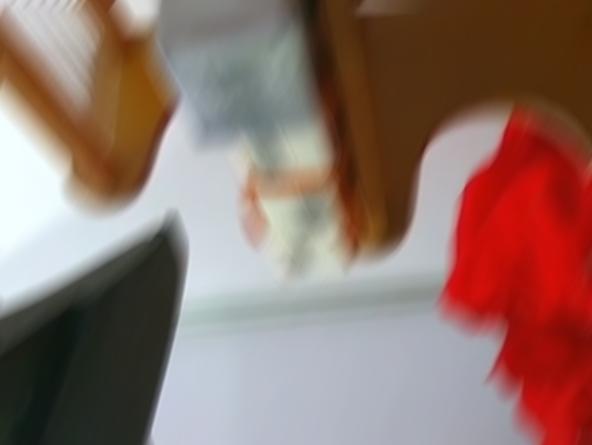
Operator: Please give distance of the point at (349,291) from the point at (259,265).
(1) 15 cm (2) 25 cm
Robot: (1)
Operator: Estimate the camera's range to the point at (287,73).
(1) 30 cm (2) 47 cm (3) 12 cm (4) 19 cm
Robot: (4)
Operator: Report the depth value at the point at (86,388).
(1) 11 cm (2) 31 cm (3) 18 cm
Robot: (1)
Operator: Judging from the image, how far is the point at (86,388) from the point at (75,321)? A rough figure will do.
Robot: 1 cm
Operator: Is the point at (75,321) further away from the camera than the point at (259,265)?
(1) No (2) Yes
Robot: (1)
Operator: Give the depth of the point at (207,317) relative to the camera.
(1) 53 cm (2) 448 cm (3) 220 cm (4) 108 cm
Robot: (4)
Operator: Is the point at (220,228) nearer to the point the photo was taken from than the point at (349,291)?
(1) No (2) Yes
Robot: (2)
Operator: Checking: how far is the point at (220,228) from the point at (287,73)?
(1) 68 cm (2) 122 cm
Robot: (1)
